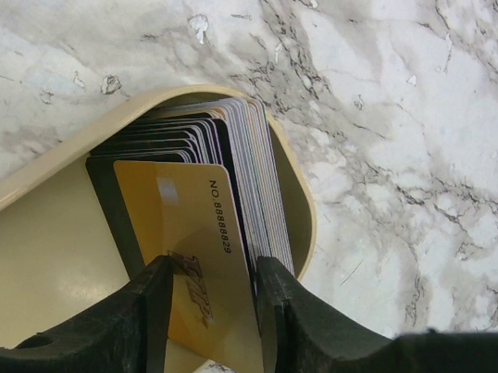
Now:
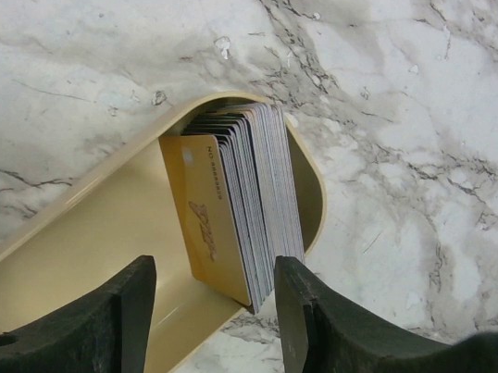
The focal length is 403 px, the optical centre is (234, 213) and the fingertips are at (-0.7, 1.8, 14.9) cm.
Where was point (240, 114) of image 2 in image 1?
[216, 112]
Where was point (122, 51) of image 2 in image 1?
[64, 16]
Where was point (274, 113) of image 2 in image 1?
[258, 114]
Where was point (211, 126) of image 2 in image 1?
[178, 126]
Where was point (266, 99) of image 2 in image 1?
[248, 98]
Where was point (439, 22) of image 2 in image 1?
[442, 29]
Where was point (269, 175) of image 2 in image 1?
[249, 182]
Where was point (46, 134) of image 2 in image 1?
out of view
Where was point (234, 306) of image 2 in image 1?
[195, 361]
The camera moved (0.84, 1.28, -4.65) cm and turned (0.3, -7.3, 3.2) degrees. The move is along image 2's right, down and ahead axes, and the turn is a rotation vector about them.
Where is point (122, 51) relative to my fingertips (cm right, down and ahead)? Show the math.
In image 1: (64, 16)
Lens distortion: small
Corrected for the turn = (64, 16) rotated by (-0.3, 7.3, -3.2) degrees = (112, 35)
Shift in y = 35 - 51 = -16 px
Pixels from centre = 35 - 213 = -178 px
Depth = (focal length * move down - pixels from centre * move ahead) / shift = (403 * 1.28 - (-178) * (-4.65)) / (-16) = (515.84 - 827.7) / (-16) = -311.86 / (-16) = 19.5 cm
Right of the camera = (x - centre x) * depth / focal length = (122 - 234) * 19.5 / 403 = -5.4 cm
Down from the camera = (y - centre y) * depth / focal length = (51 - 213) * 19.5 / 403 = -7.8 cm
From the fingertips = (right, down, depth) - fingertips = (-5.4, -7.8, 19.5) - (-0.7, 1.8, 14.9) = (-4.7, -9.6, 4.6) cm
Would the fingertips close on that exact spot? no
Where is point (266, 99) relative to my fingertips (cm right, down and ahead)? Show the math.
In image 1: (248, 98)
Lens distortion: small
Corrected for the turn = (248, 98) rotated by (-0.3, 7.3, -3.2) degrees = (293, 97)
Shift in x = 293 - 266 = 27 px
Pixels from centre = 293 - 234 = 59 px
Depth = (focal length * move right - pixels from centre * move ahead) / shift = (403 * 0.84 - 59 * (-4.65)) / 27 = (338.52 - (-274.35)) / 27 = 612.87 / 27 = 22.7 cm
Right of the camera = (x - centre x) * depth / focal length = (266 - 234) * 22.7 / 403 = 1.8 cm
Down from the camera = (y - centre y) * depth / focal length = (99 - 213) * 22.7 / 403 = -6.4 cm
From the fingertips = (right, down, depth) - fingertips = (1.8, -6.4, 22.7) - (-0.7, 1.8, 14.9) = (2.5, -8.2, 7.8) cm
Would the fingertips close on that exact spot? no
